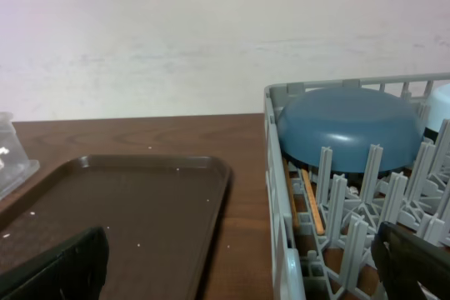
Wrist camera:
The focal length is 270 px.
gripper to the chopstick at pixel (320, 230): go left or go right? right
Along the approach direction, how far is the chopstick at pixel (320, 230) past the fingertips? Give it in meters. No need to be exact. 0.15 meters
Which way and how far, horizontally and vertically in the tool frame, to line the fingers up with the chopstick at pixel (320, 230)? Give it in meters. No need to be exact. right 0.09 meters and down 0.12 meters
